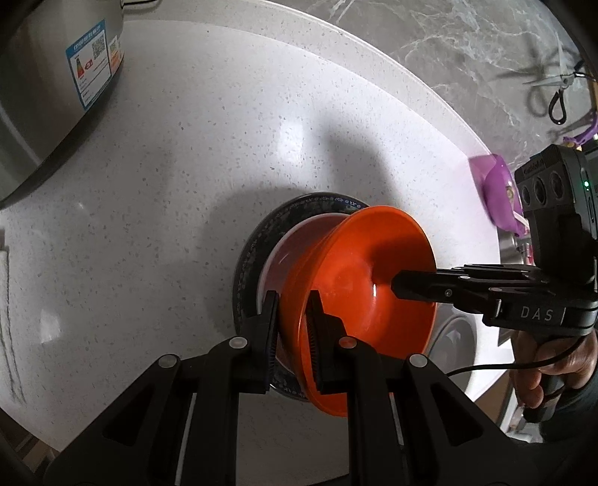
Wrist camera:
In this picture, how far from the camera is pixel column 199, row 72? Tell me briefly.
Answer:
Pixel column 199, row 72 sits about 18.6 centimetres away.
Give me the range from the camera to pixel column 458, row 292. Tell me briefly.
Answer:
10.7 centimetres or so.
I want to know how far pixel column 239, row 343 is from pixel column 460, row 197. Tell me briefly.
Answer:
Just about 44.5 centimetres.
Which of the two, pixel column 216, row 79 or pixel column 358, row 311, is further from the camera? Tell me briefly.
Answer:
Pixel column 216, row 79 is more distant.
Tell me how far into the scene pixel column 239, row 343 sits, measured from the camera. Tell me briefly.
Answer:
I'd say 7.5 centimetres.
